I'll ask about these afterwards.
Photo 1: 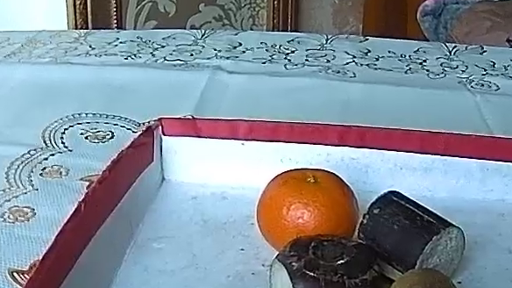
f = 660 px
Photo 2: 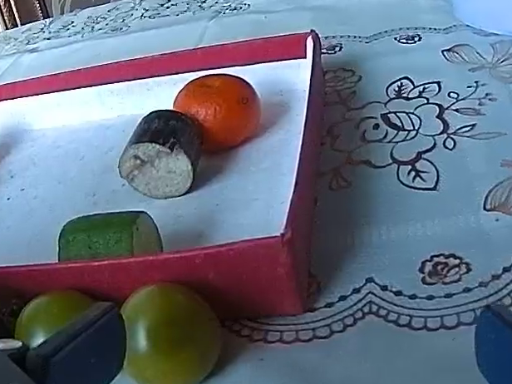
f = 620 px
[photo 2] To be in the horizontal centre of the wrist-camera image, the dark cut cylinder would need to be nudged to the right.
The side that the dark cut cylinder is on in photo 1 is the right.
